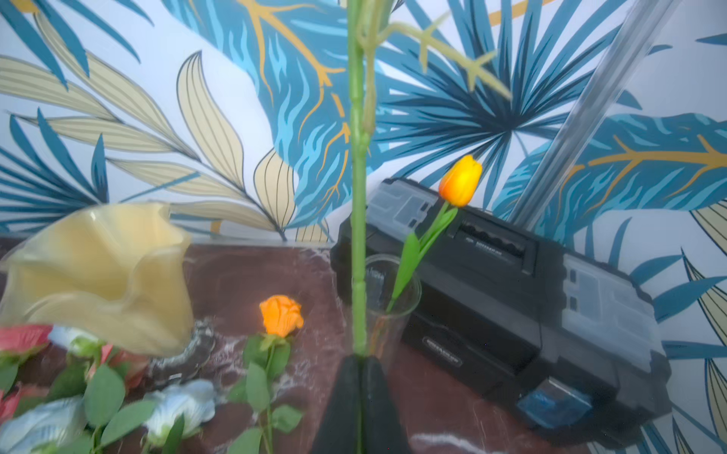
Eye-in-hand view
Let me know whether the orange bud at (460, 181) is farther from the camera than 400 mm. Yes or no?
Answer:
no
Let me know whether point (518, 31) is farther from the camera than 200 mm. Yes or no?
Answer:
yes
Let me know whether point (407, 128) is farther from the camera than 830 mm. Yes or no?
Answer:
no
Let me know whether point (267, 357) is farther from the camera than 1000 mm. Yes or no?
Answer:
no
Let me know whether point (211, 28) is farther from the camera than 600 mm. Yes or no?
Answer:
no
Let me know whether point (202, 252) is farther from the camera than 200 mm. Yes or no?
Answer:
yes
